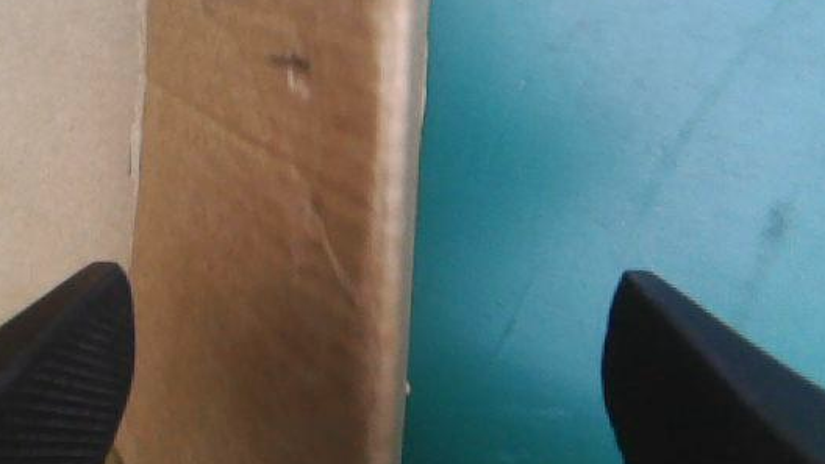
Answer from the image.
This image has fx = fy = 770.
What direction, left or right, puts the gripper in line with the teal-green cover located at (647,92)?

right

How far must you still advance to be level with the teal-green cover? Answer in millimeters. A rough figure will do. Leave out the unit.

81

